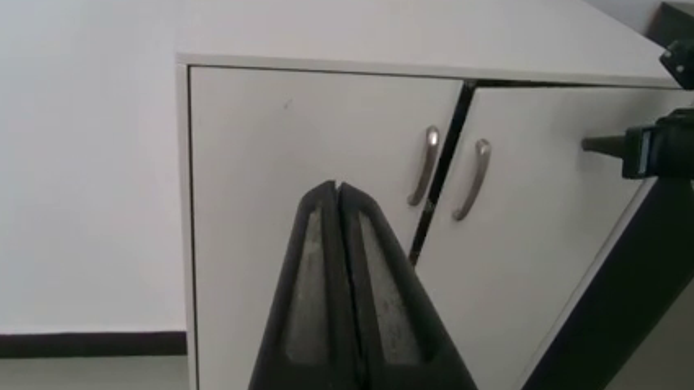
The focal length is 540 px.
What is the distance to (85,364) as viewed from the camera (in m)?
0.739

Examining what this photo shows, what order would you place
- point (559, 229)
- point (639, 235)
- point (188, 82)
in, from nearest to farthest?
point (188, 82) < point (559, 229) < point (639, 235)

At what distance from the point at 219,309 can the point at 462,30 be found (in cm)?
29.9

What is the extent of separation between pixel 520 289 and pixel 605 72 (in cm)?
21.9

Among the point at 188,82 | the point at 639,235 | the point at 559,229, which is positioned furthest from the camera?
the point at 639,235

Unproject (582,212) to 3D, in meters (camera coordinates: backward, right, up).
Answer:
(-0.480, 0.199, -0.016)

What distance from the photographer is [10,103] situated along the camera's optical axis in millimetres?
526

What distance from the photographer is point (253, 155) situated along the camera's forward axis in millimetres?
367

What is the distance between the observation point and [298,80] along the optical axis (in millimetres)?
343

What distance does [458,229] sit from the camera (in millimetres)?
458

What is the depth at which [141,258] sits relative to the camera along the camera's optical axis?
67.2cm

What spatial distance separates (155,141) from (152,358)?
1.201 ft

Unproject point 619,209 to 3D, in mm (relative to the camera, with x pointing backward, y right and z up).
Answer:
(-489, 234, -13)

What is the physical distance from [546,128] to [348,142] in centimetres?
15.0

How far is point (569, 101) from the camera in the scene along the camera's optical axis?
1.328 feet

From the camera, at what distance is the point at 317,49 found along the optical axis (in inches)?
13.69

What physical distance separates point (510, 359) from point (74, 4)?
1.896ft

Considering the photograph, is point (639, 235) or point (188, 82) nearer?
point (188, 82)

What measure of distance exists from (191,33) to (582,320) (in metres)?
0.602

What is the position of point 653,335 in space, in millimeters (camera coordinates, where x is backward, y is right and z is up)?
(-621, 338, -156)

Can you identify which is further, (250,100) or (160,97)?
(160,97)

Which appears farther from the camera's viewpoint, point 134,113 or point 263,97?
point 134,113

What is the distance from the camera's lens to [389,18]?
424 mm
